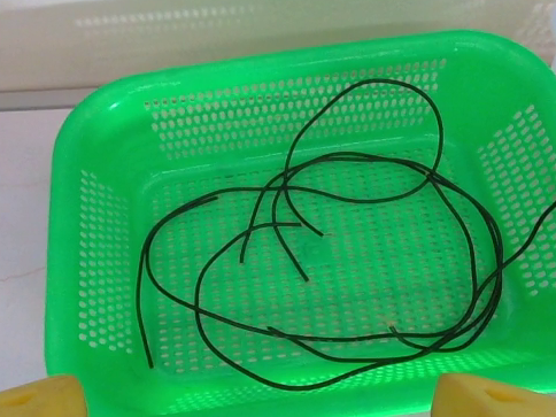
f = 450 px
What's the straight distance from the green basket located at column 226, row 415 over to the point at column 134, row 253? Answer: It's about 18 centimeters.
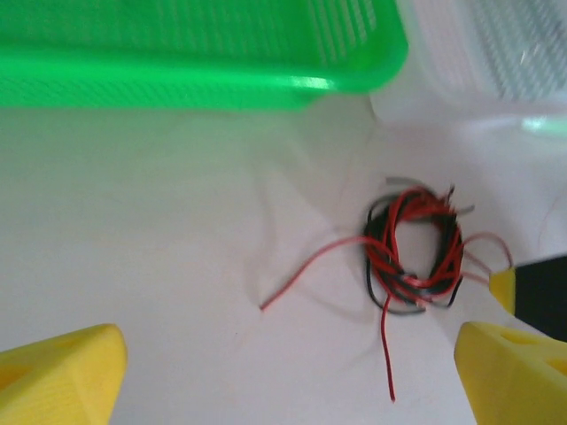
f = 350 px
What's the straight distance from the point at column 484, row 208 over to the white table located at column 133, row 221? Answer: It's about 36 centimeters.
